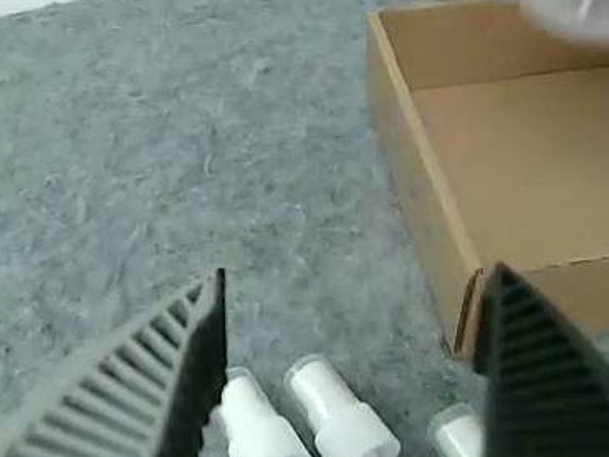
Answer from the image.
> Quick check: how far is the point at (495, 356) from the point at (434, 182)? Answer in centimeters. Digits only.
17.4
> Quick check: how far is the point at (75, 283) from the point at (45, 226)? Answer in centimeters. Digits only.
3.9
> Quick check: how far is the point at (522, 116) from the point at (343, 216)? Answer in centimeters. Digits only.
11.0
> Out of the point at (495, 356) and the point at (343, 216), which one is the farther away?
point at (343, 216)
